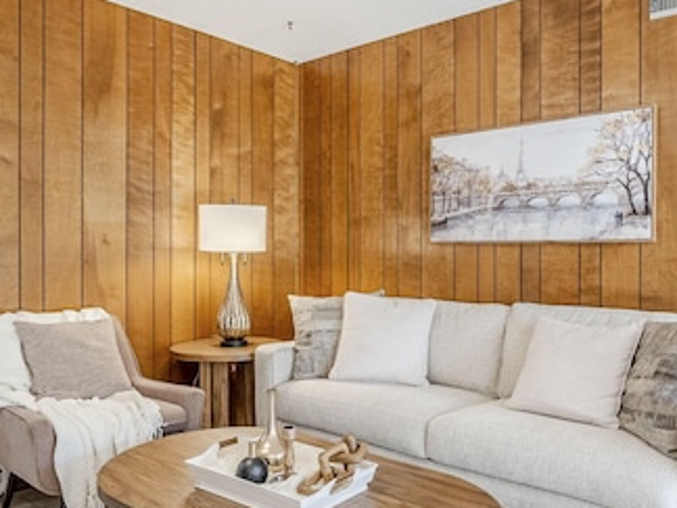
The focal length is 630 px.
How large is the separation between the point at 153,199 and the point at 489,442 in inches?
91.7

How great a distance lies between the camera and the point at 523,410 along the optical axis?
248cm

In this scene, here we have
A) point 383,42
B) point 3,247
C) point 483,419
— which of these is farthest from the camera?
point 383,42

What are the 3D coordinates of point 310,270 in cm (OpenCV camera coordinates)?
(-17, 11, 431)

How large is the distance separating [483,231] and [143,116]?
6.50 ft

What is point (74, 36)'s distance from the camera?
336cm

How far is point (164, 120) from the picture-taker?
3.72m

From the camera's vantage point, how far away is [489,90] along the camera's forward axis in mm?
3341

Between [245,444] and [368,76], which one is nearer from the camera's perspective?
[245,444]

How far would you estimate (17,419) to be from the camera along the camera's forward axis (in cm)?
251

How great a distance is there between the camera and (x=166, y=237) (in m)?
3.74

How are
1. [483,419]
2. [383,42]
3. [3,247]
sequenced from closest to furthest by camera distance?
[483,419] → [3,247] → [383,42]

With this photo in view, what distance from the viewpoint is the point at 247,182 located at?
4131 millimetres

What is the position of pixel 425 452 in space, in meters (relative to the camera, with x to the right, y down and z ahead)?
(0.36, 0.80, 2.54)

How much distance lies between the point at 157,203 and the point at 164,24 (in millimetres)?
1024

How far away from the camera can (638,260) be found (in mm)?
2800

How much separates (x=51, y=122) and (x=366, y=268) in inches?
74.1

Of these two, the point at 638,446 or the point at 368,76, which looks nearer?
the point at 638,446

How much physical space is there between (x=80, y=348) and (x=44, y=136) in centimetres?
107

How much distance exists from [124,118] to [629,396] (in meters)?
2.86

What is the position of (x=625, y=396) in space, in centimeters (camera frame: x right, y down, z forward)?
(105, 52, 221)

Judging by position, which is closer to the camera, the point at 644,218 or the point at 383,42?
the point at 644,218

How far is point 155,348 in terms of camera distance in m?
3.69
